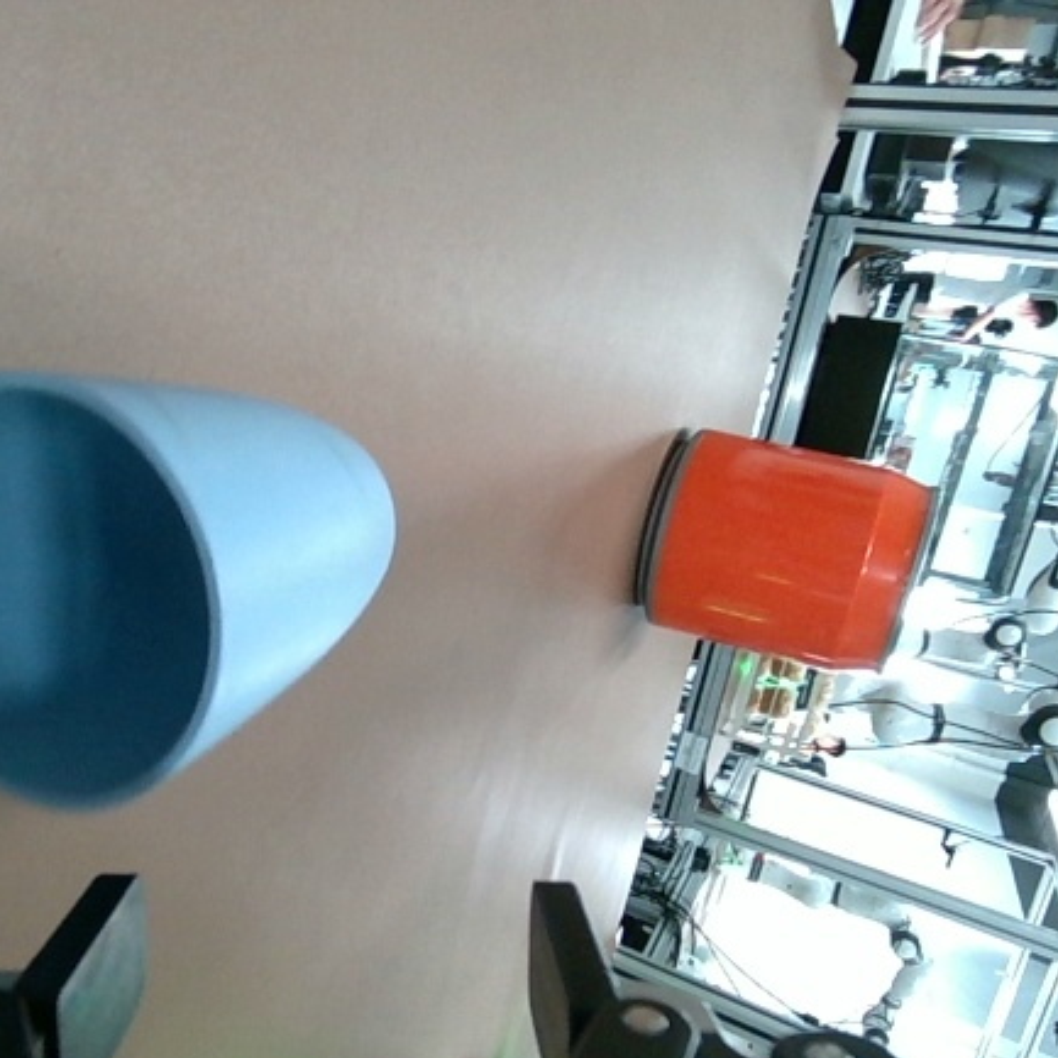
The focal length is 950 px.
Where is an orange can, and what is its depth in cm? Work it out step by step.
Position in the image: (783, 550)
Endpoints: (647, 515), (912, 583)
Apparent size = √((912 - 647)² + (583 - 515)²) = 274 px
Physical size ≈ 19.6 cm
Distance from the camera = focal length · physical size / apparent size = 950 · 19.6 / 274 = 68.0 cm
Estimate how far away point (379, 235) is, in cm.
30.5
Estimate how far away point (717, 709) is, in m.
1.666
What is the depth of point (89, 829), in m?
0.256
